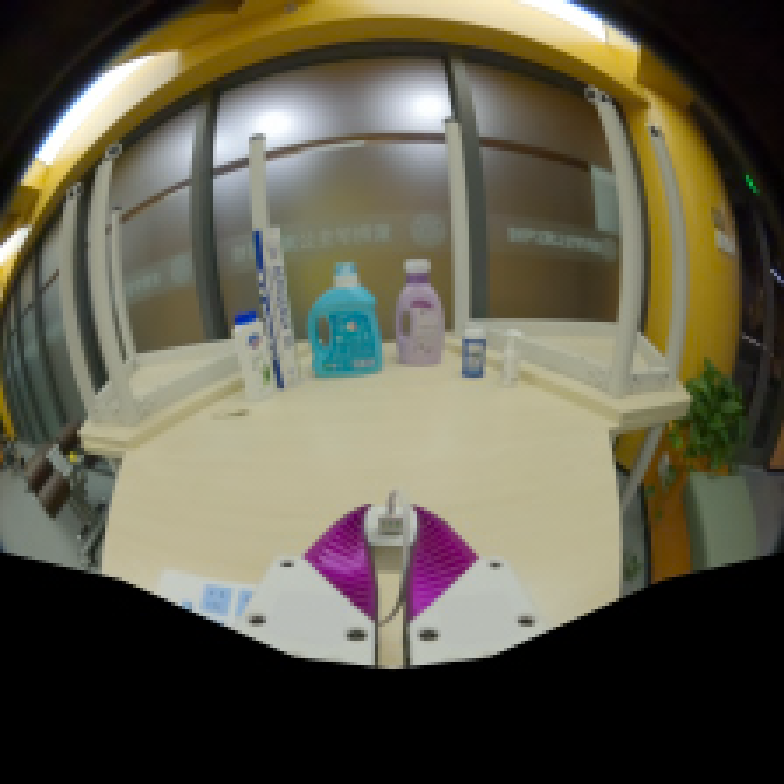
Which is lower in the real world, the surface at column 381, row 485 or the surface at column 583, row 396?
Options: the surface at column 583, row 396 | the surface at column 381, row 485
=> the surface at column 381, row 485
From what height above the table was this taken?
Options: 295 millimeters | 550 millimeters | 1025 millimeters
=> 295 millimeters
